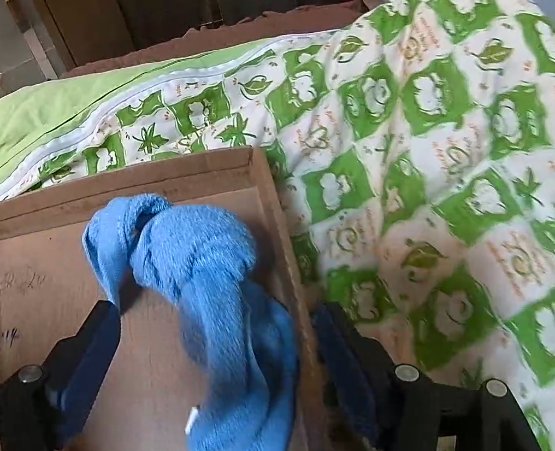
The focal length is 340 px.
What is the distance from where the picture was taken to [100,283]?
0.191 metres

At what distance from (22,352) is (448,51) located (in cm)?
32.6

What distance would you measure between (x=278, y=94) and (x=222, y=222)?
0.099 meters

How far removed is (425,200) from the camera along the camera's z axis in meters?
0.164

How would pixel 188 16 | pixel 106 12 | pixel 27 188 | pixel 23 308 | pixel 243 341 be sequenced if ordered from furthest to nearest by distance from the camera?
pixel 188 16
pixel 106 12
pixel 27 188
pixel 23 308
pixel 243 341

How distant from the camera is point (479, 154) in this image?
0.157m

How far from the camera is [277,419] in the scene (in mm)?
147

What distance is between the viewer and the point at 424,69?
6.53 inches

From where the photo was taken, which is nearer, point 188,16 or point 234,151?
point 234,151

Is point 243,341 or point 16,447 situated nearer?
point 16,447

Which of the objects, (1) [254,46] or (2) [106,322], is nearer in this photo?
(2) [106,322]

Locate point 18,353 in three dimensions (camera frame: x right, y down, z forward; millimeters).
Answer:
(-170, 91, 165)

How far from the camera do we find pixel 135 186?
0.206m

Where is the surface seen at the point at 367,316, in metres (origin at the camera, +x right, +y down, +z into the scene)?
(0.048, 0.047, 0.168)

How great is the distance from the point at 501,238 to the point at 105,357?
0.547 feet

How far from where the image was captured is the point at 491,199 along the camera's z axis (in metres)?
0.148

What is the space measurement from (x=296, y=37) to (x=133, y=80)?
0.472ft

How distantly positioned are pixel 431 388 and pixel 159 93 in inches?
9.93

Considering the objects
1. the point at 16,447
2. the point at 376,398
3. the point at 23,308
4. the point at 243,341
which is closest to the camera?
the point at 16,447

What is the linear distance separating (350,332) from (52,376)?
0.270 feet

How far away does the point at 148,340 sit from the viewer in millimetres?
175

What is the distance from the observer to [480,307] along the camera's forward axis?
0.128 metres

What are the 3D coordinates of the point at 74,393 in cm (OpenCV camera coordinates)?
(-4.7, 4.2, 6.3)
